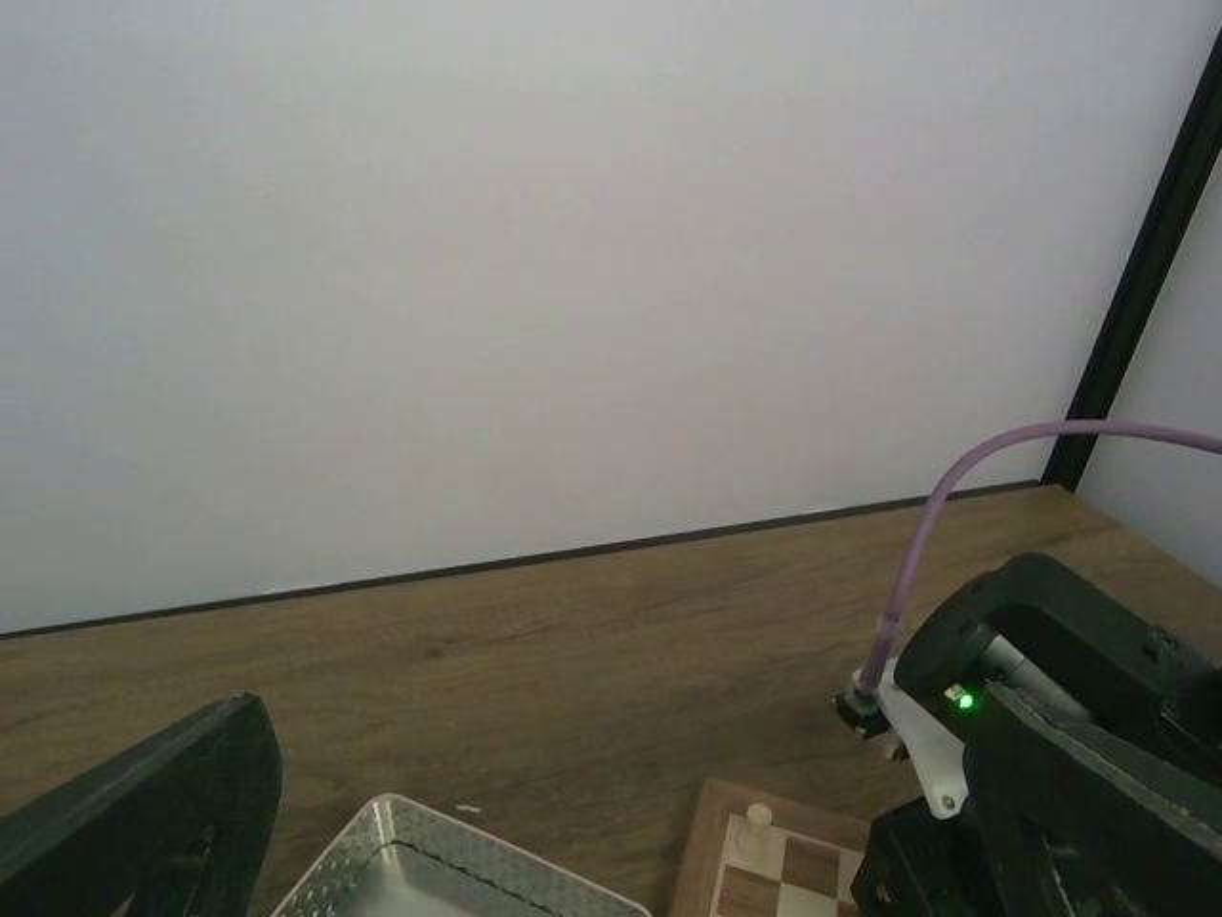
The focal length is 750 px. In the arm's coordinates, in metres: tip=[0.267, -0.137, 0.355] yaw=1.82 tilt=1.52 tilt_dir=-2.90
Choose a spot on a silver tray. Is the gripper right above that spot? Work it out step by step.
Silver tray: pixel (405, 860)
Where the gripper would land: below the picture
Error right in the picture ~ -0.103 m
Error up in the picture ~ 0.205 m
Picture right, in the arm's axes = (cos(yaw), sin(yaw)) = (cos(1.82), sin(1.82)) = (-0.247, 0.969)
Picture up, in the arm's axes = (-sin(yaw), cos(yaw)) = (-0.969, -0.247)
Move = error right * picture right + error up * picture up = -0.103 * (-0.247, 0.969) + 0.205 * (-0.969, -0.247) = (-0.173, -0.150) m
New position = tip + move = (0.267, -0.137) + (-0.173, -0.150) = (0.094, -0.287) m
Length of the move = sqrt((-0.173)**2 + (-0.150)**2) = 0.229 m
Lined up (within 0.02 m)? 0.229 >= 0.02, so no
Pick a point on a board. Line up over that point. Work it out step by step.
Board: pixel (766, 854)
Where the gripper would land: below the picture
Error right in the picture ~ 0.103 m
Error up in the picture ~ 0.202 m
Picture right, in the arm's axes = (cos(yaw), sin(yaw)) = (cos(1.82), sin(1.82)) = (-0.247, 0.969)
Picture up, in the arm's axes = (-sin(yaw), cos(yaw)) = (-0.969, -0.247)
Move = error right * picture right + error up * picture up = 0.103 * (-0.247, 0.969) + 0.202 * (-0.969, -0.247) = (-0.221, 0.050) m
New position = tip + move = (0.267, -0.137) + (-0.221, 0.050) = (0.046, -0.087) m
Length of the move = sqrt((-0.221)**2 + 0.050**2) = 0.227 m
Lined up to begin with (within 0.02 m)? 0.227 >= 0.02, so no
